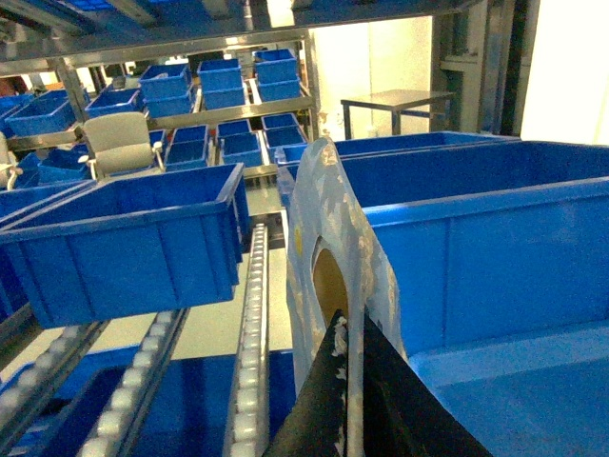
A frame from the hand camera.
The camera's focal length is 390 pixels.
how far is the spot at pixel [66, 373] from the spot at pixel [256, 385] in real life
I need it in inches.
Around 12.5 inches, point to point.
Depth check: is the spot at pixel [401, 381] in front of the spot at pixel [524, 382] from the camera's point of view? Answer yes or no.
yes
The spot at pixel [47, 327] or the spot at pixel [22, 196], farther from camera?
Looks like the spot at pixel [22, 196].
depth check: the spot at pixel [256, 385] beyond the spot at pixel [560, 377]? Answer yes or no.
yes
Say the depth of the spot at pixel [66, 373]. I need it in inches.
The depth is 21.5 inches.
